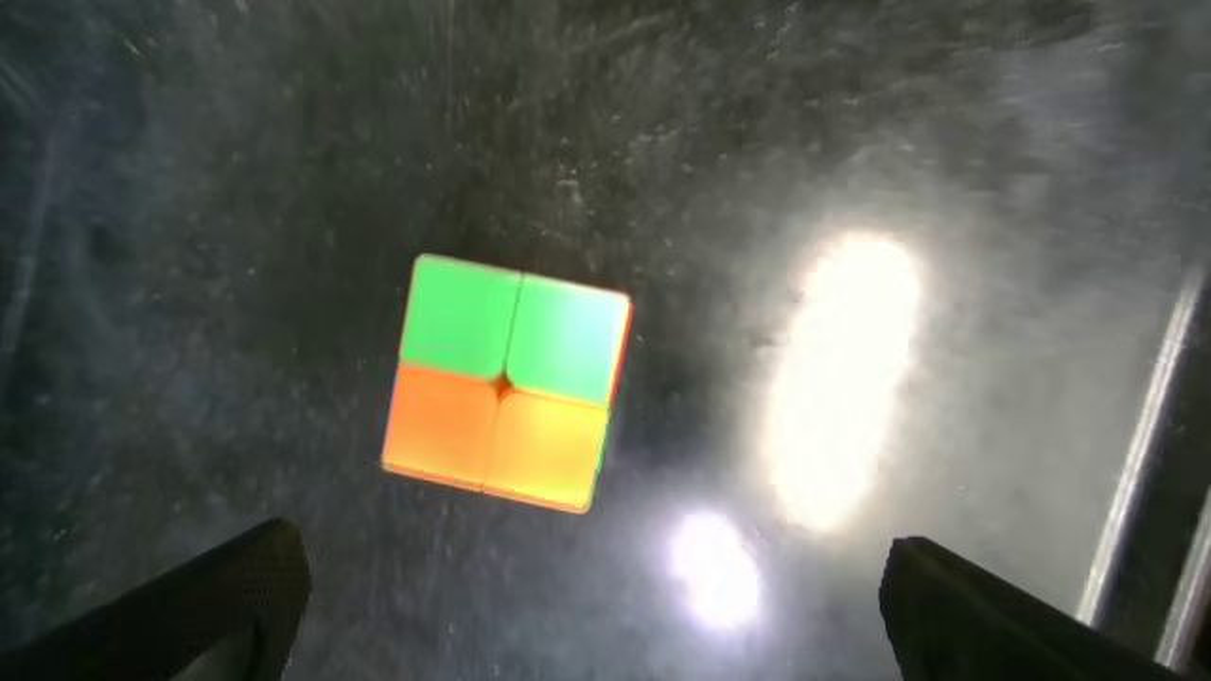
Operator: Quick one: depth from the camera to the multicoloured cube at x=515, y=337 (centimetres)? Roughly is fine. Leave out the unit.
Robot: 15
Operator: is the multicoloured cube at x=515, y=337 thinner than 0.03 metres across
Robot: nope
